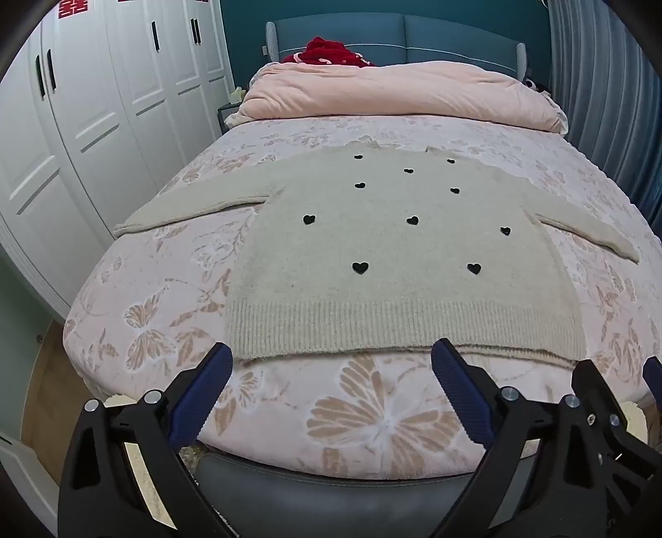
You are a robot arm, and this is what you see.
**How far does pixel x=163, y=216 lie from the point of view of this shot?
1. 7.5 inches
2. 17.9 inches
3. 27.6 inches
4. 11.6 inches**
2.

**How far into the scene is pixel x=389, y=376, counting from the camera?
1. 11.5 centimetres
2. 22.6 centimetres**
2.

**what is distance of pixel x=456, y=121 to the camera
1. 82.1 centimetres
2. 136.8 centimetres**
1.

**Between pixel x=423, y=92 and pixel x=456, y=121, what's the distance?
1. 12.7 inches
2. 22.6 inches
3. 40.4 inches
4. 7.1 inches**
4.

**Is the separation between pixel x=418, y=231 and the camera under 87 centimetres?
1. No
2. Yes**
2.

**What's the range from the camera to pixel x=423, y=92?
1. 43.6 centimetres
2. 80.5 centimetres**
2.

